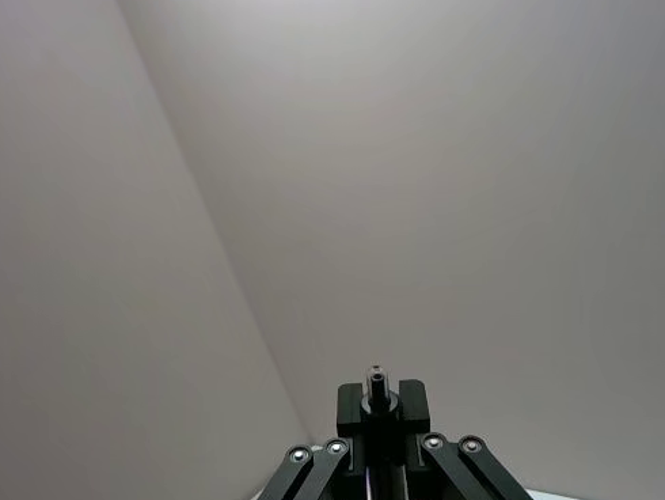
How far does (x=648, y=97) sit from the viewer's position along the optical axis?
0.428 m

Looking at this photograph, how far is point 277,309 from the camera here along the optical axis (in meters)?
0.964

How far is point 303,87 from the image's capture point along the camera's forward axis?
700 millimetres

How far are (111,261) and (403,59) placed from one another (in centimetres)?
54.8

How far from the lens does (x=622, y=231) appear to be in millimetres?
489

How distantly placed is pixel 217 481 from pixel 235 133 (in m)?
0.584

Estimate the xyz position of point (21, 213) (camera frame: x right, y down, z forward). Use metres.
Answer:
(-0.435, -0.051, 0.772)

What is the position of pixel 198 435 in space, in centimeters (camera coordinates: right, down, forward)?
(-22.3, 31.0, 91.5)

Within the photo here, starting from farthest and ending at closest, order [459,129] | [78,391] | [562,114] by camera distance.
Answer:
[78,391], [459,129], [562,114]

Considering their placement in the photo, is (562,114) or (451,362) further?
(451,362)

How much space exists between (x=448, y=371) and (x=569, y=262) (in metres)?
0.259

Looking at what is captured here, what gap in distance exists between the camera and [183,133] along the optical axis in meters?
0.935

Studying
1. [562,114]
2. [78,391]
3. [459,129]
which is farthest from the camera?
[78,391]

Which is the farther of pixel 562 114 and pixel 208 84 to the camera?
pixel 208 84

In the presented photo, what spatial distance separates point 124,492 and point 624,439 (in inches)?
27.76

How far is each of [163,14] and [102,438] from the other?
64.9 centimetres

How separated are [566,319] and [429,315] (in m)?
0.190

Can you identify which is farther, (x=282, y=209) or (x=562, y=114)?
(x=282, y=209)

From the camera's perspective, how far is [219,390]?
949mm

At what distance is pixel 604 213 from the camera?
19.46 inches

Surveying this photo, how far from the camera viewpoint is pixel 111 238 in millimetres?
852

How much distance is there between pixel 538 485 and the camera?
703 millimetres

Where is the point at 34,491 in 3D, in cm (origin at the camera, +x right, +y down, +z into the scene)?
(-40.3, 32.7, 75.6)
